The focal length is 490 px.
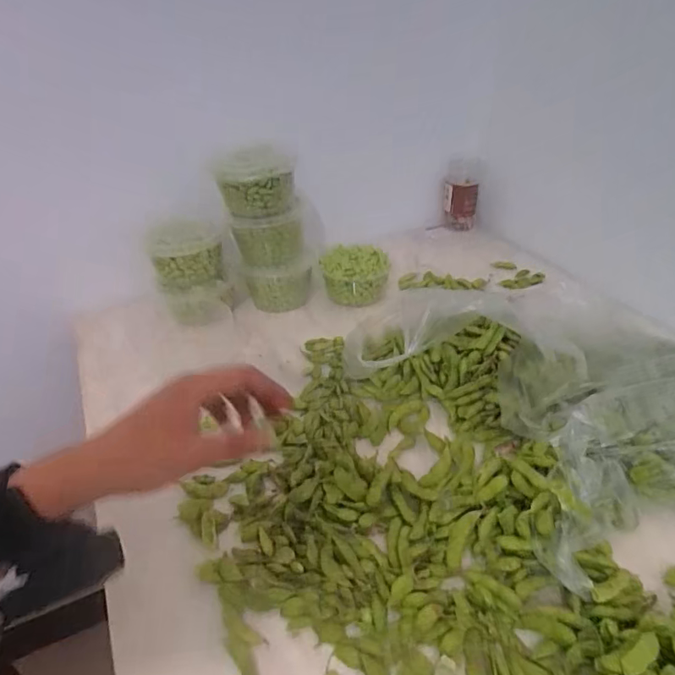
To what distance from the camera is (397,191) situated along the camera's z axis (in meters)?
0.808

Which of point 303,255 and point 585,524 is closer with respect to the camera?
point 585,524

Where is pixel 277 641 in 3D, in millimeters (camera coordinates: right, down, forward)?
(-42, 216, 355)

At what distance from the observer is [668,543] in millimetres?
417

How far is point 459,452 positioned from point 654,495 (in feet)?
0.540

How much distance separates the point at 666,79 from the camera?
53.6 centimetres

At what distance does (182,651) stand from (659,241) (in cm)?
80.1

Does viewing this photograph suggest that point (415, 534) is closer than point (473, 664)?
No

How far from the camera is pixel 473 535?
406mm

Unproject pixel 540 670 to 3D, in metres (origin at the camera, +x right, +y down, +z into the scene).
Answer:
(0.134, 0.220, 0.329)

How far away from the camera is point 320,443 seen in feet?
1.608

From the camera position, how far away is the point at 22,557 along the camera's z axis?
31.4cm

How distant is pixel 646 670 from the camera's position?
0.998ft

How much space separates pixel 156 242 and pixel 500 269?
1.723 ft

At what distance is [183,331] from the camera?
72.0 cm

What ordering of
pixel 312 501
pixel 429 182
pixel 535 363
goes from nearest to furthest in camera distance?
1. pixel 312 501
2. pixel 535 363
3. pixel 429 182

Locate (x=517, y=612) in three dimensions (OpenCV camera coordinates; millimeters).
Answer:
(130, 199, 358)

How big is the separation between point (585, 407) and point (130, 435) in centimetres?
37.8

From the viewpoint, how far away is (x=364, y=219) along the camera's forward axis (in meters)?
0.878

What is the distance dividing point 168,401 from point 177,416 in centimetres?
1.2

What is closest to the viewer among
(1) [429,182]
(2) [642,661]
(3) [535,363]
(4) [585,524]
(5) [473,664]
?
(2) [642,661]

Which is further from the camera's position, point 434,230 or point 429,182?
point 434,230

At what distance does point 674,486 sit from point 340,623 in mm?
302
